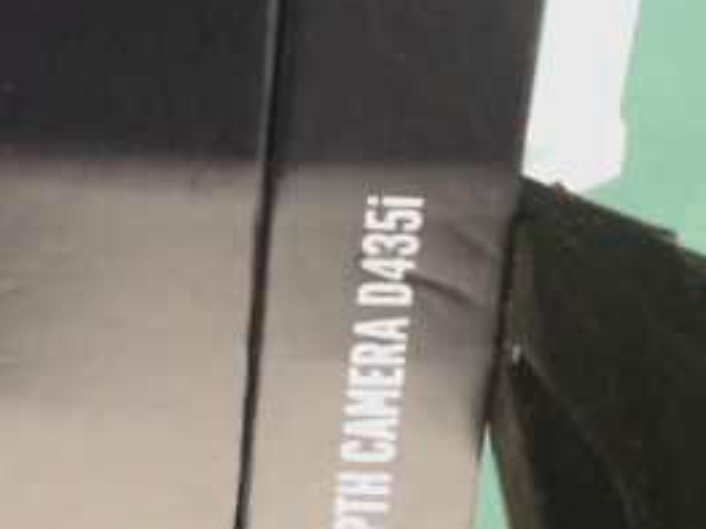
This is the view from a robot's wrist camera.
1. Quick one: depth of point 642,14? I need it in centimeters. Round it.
45 cm or so.
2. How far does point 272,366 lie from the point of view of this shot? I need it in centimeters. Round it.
Somewhere near 15 cm.
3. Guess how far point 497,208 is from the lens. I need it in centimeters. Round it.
It's 14 cm away.
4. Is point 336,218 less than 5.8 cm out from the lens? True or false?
false
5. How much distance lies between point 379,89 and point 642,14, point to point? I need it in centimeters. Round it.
~33 cm
